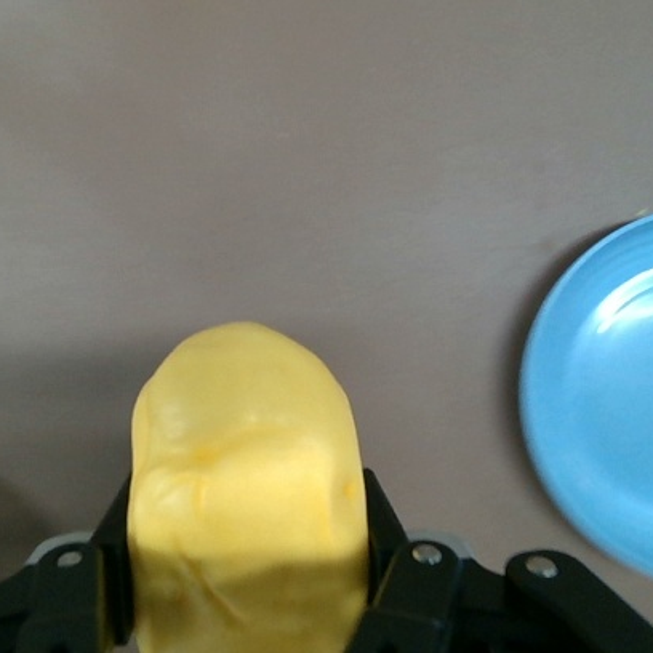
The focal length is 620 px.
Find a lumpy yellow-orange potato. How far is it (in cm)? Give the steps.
Position in the image: (247, 504)
Endpoints: (132, 488), (362, 488)
Apparent size = 362 - 132 = 230 px
True size ≈ 4.8 cm
Distance = focal length · true size / apparent size = 620 · 4.8 / 230 = 12.9 cm
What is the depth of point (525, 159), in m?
0.357
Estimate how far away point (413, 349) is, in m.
0.357
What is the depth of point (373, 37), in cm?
36.8
